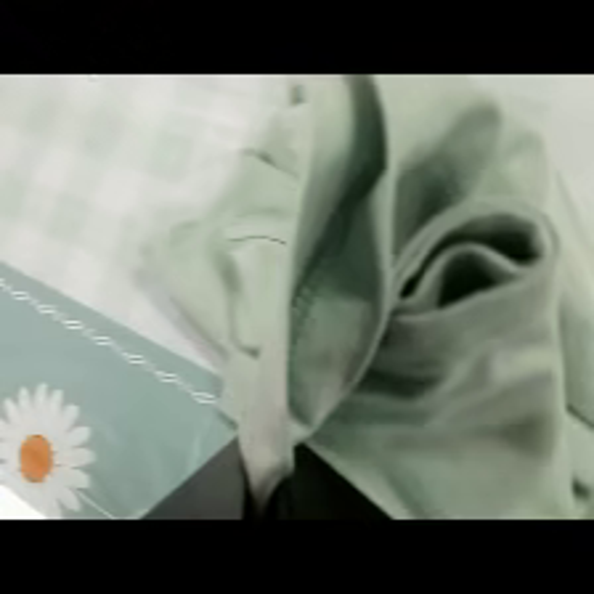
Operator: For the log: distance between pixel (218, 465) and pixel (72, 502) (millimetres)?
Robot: The distance separating pixel (218, 465) and pixel (72, 502) is roughly 368 millimetres.
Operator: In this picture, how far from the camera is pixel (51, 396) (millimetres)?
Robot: Along the camera's viewing axis, pixel (51, 396) is 511 millimetres out.
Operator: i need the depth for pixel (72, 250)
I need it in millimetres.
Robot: The distance between the camera and pixel (72, 250) comes out to 520 millimetres.
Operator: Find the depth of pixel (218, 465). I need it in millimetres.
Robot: Pixel (218, 465) lies at roughly 162 millimetres from the camera.
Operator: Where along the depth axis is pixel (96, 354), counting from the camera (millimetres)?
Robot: The range from the camera to pixel (96, 354) is 494 millimetres.
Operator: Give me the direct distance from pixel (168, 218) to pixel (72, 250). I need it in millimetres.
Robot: Pixel (168, 218) and pixel (72, 250) are 100 millimetres apart.
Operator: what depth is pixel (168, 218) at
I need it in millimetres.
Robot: Pixel (168, 218) lies at roughly 477 millimetres from the camera.
